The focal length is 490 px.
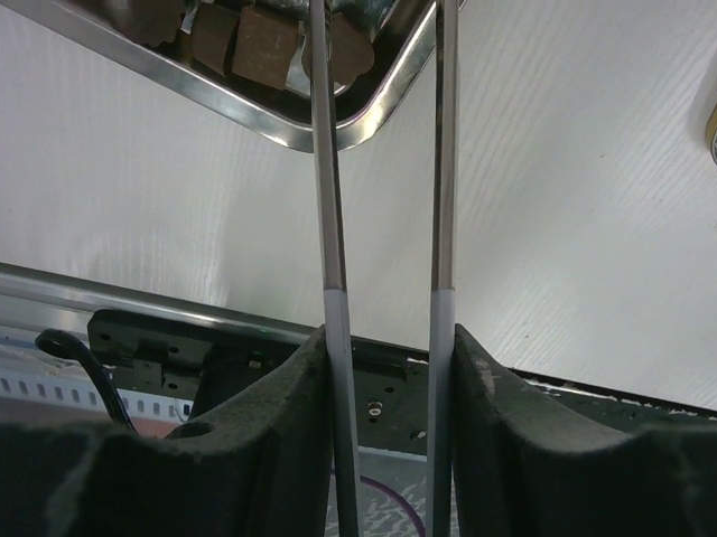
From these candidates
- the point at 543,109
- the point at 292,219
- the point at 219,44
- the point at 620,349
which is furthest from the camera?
the point at 620,349

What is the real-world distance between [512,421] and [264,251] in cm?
21.1

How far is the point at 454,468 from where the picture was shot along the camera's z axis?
11.9 centimetres

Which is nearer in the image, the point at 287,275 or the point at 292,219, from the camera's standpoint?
the point at 292,219

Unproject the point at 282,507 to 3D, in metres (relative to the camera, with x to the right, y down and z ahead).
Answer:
(-0.011, 0.036, 0.073)

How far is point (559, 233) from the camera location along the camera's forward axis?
24.7 centimetres

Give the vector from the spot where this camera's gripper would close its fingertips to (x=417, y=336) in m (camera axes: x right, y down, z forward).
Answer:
(0.027, 0.024, 0.161)

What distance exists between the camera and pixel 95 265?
0.281 meters

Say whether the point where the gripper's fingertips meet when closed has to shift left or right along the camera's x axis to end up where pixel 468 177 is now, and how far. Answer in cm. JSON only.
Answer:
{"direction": "right", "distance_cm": 4.2}

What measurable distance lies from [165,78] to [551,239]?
196 millimetres

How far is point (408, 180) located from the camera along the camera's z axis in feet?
0.765

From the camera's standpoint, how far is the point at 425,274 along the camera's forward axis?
27.3 centimetres

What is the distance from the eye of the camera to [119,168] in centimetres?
23.7

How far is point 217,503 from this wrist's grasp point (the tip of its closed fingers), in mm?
99

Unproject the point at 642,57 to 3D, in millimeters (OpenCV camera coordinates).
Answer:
(115, -86, 186)

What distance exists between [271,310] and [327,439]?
19.0 cm

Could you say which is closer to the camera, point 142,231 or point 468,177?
point 468,177

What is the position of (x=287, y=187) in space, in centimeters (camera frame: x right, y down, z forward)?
(-3.4, -3.9, 23.9)

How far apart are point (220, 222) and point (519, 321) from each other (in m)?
0.184

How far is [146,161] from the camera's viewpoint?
0.234 m

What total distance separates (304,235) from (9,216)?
0.149 metres

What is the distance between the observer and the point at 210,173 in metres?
0.237

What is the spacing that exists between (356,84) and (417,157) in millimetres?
45

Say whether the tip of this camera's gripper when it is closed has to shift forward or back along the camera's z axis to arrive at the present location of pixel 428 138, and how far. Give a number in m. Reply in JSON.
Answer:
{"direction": "forward", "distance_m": 0.069}

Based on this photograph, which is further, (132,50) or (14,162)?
(14,162)

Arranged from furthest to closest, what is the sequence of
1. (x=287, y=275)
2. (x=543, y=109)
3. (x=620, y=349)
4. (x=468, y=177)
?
1. (x=620, y=349)
2. (x=287, y=275)
3. (x=468, y=177)
4. (x=543, y=109)

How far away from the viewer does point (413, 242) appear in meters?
0.258
